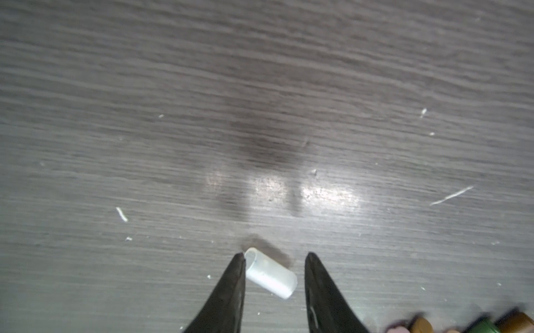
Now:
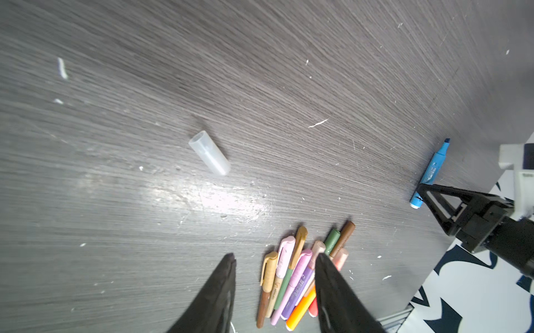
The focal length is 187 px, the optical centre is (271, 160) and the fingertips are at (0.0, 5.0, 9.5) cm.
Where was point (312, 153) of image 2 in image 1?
[439, 236]
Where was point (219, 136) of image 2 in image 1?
[283, 239]
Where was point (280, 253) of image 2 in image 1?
out of view
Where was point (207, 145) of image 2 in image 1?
[261, 264]
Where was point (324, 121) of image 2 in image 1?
[465, 191]
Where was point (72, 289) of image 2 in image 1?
out of view
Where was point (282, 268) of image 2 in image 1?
out of view
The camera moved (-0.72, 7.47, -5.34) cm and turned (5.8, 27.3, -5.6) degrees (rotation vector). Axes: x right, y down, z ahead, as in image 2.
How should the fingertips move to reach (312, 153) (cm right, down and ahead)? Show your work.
Match in image 1: (439, 236)
Lens distortion: small
With the camera's turn undone = (439, 236) rotated by (-5.8, -27.3, 5.6) degrees = (317, 248)
Disparity in y = 248 − 153 = 95 px
Pixels from centre = 248 − 160 = 88 px
Depth = (focal length × move down − pixels from centre × move ahead) ÷ disparity = (187 × 7.47 − 88 × (-5.34)) ÷ 95 = (1396.89 − (-469.92)) ÷ 95 = 1866.81 ÷ 95 = 19.7 cm
Right of the camera = (x − centre x) × depth ÷ focal length = (312 − 271) × 19.7 ÷ 187 = 4.3 cm
Down from the camera = (y − centre y) × depth ÷ focal length = (153 − 160) × 19.7 ÷ 187 = -0.7 cm
From the fingertips = (right, down, depth) − fingertips = (4.3, -0.7, 19.7) − (0.0, 5.0, 9.5) = (4.3, -5.7, 10.2) cm
Would closing now pinch that exact spot? no
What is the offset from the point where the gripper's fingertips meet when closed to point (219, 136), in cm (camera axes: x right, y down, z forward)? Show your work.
Match in image 1: (283, 239)
Lens distortion: small
With the camera's turn undone = (283, 239) rotated by (-5.8, -27.3, 5.6) degrees = (177, 268)
Disparity in y = 268 − 136 = 132 px
Pixels from centre = 268 − 160 = 108 px
Depth = (focal length × move down − pixels from centre × move ahead) ÷ disparity = (187 × 7.47 − 108 × (-5.34)) ÷ 132 = (1396.89 − (-576.72)) ÷ 132 = 1973.61 ÷ 132 = 15.0 cm
Right of the camera = (x − centre x) × depth ÷ focal length = (219 − 271) × 15.0 ÷ 187 = -4.2 cm
Down from the camera = (y − centre y) × depth ÷ focal length = (136 − 160) × 15.0 ÷ 187 = -1.9 cm
From the fingertips = (right, down, depth) − fingertips = (-4.2, -1.9, 15.0) − (0.0, 5.0, 9.5) = (-4.2, -6.9, 5.5) cm
Would closing now pinch that exact spot? no
